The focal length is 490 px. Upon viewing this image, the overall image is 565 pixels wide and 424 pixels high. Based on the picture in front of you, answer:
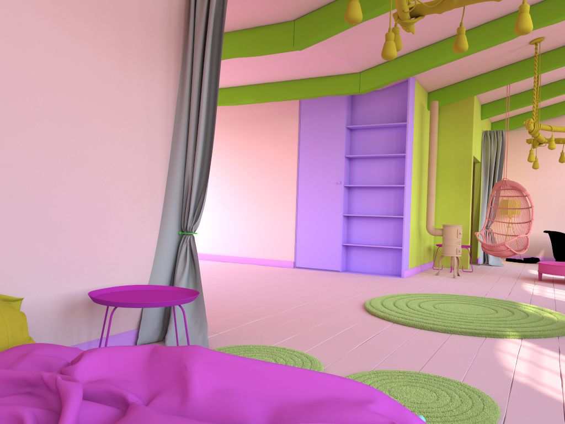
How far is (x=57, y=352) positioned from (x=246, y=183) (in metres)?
7.03

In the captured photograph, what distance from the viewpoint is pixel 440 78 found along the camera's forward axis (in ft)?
25.6

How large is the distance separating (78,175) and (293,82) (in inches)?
199

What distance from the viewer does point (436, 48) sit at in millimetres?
6374

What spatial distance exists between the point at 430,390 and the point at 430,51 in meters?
5.08

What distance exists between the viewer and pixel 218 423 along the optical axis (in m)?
1.32

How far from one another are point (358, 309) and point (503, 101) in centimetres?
687

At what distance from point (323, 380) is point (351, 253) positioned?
261 inches

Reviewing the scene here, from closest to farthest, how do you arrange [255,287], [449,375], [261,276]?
[449,375]
[255,287]
[261,276]

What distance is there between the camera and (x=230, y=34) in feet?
18.0

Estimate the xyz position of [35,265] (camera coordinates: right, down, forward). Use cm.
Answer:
(-133, 26, 263)

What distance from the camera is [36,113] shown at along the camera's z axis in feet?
8.55

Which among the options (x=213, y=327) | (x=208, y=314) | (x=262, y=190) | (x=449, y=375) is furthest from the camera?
(x=262, y=190)

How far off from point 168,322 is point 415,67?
4.83 meters

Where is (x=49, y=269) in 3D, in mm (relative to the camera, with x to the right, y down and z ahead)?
(-1287, 288, 2708)

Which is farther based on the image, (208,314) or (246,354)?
(208,314)

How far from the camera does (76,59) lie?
2811 millimetres

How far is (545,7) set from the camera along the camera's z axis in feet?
19.0

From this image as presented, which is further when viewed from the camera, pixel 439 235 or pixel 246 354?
pixel 439 235

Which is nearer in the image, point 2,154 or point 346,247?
point 2,154

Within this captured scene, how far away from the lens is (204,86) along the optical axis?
344cm

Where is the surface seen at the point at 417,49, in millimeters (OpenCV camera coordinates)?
(1792, -2227, 6501)

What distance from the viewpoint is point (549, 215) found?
36.8 feet
